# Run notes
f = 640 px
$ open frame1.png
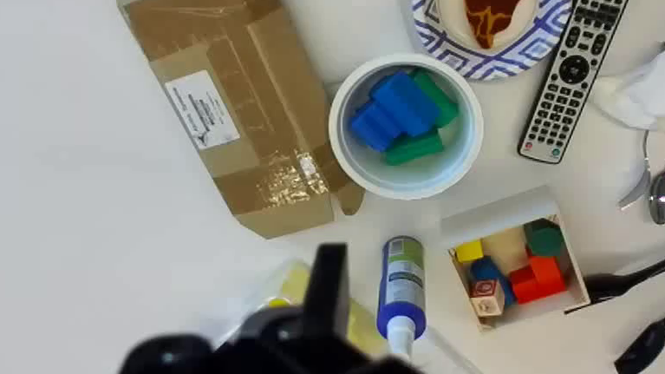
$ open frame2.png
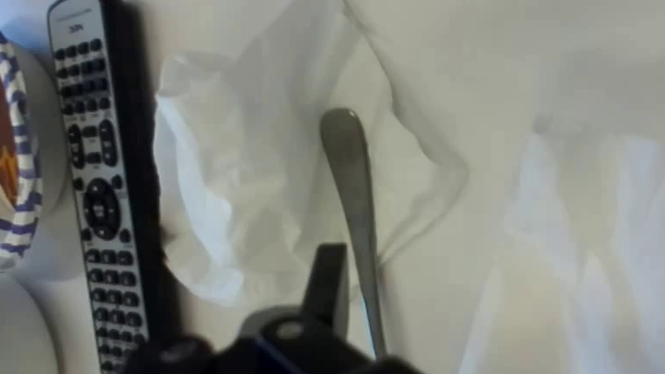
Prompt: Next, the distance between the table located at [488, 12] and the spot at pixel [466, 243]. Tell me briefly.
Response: My estimate is 76 millimeters.

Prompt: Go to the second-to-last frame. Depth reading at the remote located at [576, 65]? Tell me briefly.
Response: Approximately 627 millimeters.

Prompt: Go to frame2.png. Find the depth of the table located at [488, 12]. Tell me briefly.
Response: 198 millimeters, roughly.

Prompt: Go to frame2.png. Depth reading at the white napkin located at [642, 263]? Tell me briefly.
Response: I'd say 171 millimeters.

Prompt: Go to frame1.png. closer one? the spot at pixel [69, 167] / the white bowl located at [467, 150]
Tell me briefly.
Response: The white bowl located at [467, 150] is nearer.

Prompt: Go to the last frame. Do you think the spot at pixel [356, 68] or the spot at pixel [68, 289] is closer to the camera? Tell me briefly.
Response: The spot at pixel [356, 68] is the nearer one.

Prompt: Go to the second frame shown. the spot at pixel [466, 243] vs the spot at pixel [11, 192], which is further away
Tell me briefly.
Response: My answer is the spot at pixel [11, 192].

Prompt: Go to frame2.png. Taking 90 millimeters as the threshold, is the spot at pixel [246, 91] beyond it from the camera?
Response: Yep

